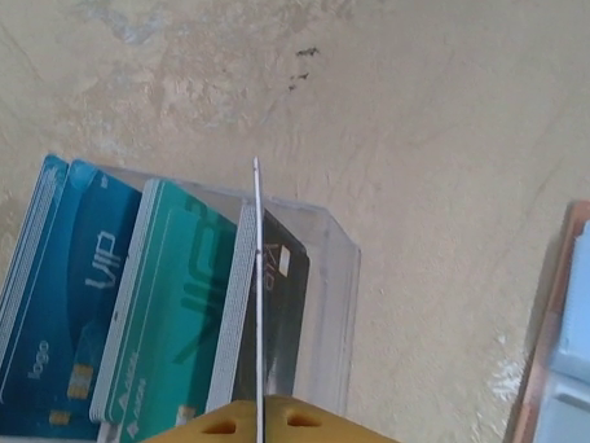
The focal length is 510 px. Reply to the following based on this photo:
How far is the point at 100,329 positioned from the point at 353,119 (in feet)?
0.544

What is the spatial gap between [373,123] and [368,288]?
8.8 centimetres

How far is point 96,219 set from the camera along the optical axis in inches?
7.10

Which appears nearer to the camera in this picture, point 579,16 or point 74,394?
point 74,394

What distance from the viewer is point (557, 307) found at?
23.3cm

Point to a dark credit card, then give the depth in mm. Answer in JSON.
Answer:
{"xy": [284, 303], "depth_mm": 206}

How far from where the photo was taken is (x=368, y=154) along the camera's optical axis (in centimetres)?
26.2

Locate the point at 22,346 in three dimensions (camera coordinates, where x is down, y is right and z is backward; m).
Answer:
(0.040, -0.087, -0.153)

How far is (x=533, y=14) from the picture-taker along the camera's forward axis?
294 millimetres

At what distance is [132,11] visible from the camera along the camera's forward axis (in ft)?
0.974

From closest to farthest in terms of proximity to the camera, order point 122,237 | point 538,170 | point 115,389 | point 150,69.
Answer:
point 115,389 → point 122,237 → point 538,170 → point 150,69

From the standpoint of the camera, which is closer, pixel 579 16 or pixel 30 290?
pixel 30 290

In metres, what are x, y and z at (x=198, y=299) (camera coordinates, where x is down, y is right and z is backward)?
(0.030, -0.037, -0.188)

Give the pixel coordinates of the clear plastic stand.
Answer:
[333, 315]

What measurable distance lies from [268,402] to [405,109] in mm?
215

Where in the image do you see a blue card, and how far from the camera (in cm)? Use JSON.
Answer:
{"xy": [58, 305], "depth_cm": 16.5}

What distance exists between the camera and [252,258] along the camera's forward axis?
0.602 feet

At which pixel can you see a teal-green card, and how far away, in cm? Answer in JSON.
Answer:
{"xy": [176, 305], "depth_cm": 18.0}

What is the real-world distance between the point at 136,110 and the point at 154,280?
0.133 metres

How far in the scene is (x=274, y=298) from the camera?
198mm

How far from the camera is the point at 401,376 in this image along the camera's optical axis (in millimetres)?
223
